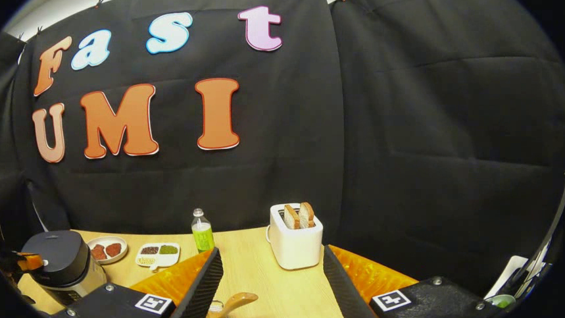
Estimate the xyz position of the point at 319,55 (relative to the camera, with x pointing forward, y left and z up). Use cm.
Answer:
(85.4, -17.6, 53.5)

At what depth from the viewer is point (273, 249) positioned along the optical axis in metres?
0.584

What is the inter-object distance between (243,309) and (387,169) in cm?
71.6

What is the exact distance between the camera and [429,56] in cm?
53.3

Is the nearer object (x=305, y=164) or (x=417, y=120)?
(x=417, y=120)

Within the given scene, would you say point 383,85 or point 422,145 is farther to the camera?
point 383,85

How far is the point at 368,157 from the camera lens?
2.729 feet

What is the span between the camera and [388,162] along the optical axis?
2.451 ft

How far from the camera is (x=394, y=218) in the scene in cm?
71.3

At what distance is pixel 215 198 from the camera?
0.826 metres

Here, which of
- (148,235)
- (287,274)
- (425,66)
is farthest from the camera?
(148,235)

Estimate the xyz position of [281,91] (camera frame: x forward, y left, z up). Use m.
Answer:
(0.836, 0.000, 0.315)

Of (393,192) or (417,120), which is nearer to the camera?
(417,120)

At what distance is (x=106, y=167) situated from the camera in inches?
25.31

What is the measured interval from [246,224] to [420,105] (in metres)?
0.889

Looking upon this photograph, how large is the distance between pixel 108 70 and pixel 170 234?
84.7cm

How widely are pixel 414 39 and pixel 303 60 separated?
49.9 cm

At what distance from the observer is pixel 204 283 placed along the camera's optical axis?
0.320ft

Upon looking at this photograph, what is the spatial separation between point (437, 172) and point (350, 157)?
0.412 metres

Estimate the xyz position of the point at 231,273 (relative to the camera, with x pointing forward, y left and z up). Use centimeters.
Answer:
(51.2, 14.2, -37.4)

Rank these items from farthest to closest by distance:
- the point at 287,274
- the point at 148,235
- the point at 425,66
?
the point at 148,235 → the point at 425,66 → the point at 287,274

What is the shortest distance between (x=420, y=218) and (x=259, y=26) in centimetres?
108.8

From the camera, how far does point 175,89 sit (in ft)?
2.282
